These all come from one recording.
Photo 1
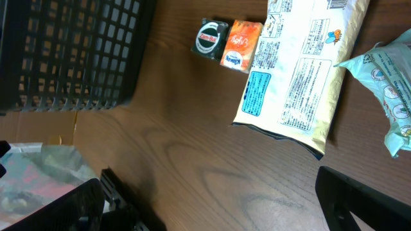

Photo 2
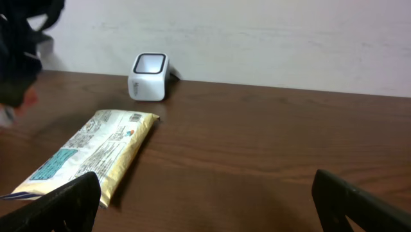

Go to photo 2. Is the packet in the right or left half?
left
